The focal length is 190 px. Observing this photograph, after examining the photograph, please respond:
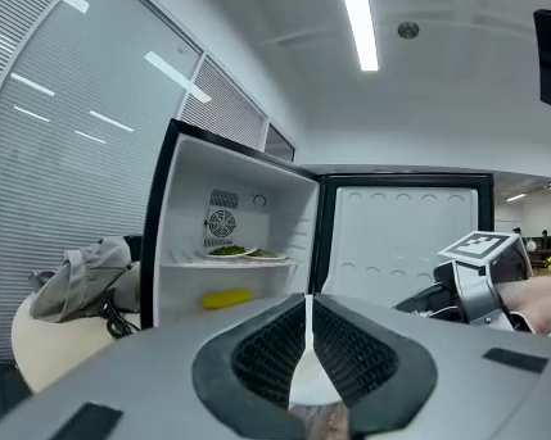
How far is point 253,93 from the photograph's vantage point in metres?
2.04

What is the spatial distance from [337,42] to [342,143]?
1484 mm

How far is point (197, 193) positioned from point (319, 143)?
288.4 cm

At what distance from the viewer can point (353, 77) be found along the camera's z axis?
2394 millimetres

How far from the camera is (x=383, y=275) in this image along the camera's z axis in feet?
1.35

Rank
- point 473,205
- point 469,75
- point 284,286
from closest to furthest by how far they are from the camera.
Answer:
1. point 473,205
2. point 284,286
3. point 469,75

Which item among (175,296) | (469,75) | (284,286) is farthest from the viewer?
(469,75)

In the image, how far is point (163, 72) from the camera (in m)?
1.15

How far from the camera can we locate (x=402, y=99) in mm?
2237

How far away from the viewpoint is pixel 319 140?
9.831 feet

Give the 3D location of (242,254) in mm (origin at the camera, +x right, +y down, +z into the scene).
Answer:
(-83, 86, 483)

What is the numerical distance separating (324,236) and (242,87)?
2063 mm

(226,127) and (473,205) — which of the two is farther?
(226,127)

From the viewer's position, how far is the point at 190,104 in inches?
56.47

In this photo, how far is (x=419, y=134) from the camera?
83.93 inches

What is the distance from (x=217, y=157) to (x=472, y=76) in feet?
12.37

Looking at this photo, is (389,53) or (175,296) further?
(389,53)

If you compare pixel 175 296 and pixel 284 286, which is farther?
pixel 284 286

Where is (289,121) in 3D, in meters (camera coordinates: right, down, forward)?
(0.190, -1.548, 2.793)

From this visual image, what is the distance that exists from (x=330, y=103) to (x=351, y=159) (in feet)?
3.80

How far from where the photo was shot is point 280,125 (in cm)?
262.8

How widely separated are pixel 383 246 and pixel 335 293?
0.563 ft

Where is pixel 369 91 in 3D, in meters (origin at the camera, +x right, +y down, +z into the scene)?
(1.500, -2.117, 2.527)
